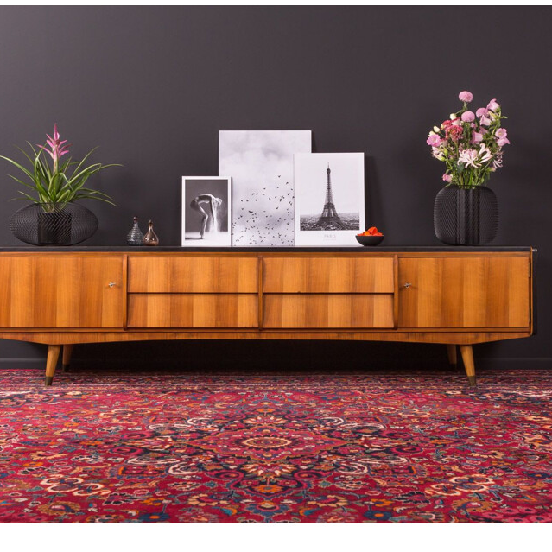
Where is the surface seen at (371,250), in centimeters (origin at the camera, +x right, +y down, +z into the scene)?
(49, -13, 327)

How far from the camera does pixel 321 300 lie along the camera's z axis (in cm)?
326

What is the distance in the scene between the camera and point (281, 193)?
376 centimetres

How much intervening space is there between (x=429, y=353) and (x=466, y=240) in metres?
0.75

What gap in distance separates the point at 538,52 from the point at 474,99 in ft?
1.59

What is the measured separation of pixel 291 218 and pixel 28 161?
162 cm

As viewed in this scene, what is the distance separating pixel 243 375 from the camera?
3627 mm

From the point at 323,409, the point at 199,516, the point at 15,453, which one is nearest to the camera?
the point at 199,516

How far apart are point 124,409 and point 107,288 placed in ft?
2.31

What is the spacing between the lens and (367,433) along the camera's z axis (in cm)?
241

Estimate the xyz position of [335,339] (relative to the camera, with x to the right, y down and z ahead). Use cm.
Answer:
(31, 32, 327)

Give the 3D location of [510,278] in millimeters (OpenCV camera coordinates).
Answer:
(1198, 13, 3271)

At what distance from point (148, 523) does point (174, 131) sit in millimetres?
2679

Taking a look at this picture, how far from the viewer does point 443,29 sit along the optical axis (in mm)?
3811

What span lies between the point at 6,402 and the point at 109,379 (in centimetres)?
64

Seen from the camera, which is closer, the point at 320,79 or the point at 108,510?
the point at 108,510

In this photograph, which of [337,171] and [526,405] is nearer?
[526,405]

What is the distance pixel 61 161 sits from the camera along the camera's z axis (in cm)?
377

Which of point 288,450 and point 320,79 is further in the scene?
point 320,79

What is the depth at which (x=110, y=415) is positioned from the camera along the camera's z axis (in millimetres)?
2676

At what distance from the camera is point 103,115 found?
3.77 m

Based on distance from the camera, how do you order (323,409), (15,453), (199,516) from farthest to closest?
(323,409) → (15,453) → (199,516)

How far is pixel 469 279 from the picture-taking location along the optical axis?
10.7ft
